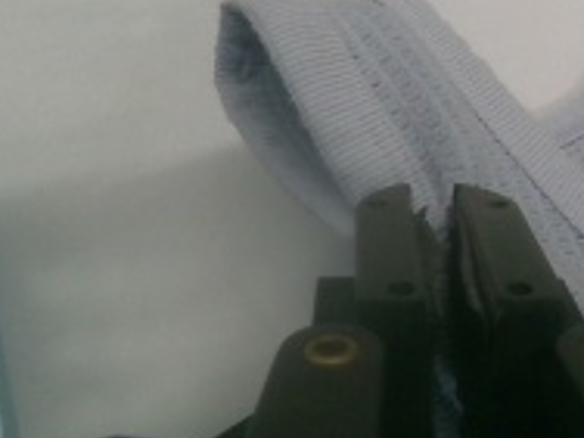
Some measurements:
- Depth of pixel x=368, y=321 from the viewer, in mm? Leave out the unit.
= 79
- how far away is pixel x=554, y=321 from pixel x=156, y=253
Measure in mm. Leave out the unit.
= 110
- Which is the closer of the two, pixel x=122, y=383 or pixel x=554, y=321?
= pixel x=554, y=321
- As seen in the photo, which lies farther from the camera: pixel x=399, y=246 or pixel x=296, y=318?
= pixel x=296, y=318
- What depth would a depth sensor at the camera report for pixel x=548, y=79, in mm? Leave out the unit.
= 195
